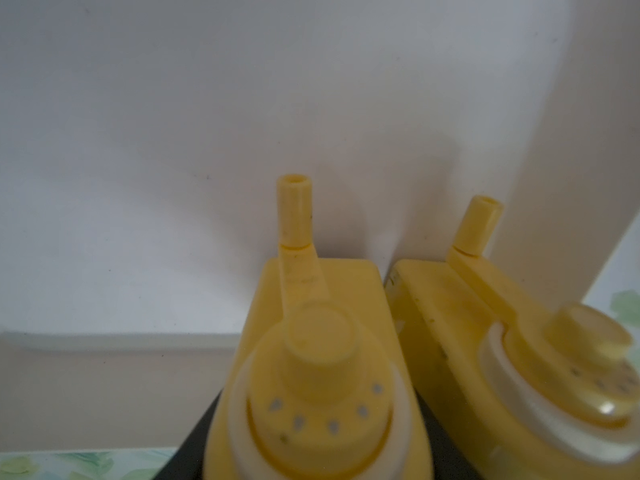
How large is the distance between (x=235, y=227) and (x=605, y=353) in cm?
12.2

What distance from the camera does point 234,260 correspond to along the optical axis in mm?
129

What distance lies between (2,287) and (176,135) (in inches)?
4.75

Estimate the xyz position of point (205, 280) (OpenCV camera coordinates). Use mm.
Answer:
(-57, 19, 134)

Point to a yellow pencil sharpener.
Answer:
(310,365)

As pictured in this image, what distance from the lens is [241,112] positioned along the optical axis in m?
0.097

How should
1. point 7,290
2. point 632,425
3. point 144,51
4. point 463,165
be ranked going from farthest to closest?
point 7,290, point 463,165, point 144,51, point 632,425

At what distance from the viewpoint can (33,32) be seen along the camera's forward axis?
8.3 cm

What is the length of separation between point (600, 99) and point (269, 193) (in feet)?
0.383

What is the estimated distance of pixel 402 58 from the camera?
0.091m

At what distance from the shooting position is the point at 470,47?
91 mm

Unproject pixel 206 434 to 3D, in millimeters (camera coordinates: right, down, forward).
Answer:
(-27, 43, 65)

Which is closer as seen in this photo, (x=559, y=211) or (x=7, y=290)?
(x=559, y=211)

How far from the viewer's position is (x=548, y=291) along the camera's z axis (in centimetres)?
10.2

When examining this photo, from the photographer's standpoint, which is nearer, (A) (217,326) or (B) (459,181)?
(B) (459,181)

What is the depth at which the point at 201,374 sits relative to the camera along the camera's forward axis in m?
0.154

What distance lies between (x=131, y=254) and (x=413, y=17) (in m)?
0.144

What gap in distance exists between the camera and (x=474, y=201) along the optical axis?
99 millimetres
